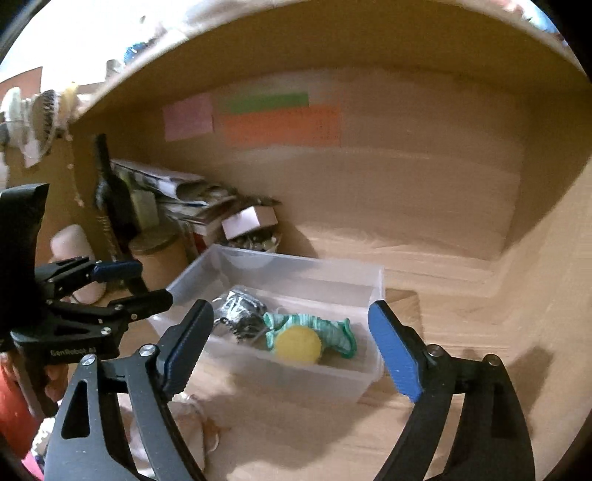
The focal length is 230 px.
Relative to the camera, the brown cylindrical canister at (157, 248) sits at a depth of 279 millimeters.
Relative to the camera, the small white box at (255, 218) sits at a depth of 352 millimeters.
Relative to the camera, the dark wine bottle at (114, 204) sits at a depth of 272 millimeters.
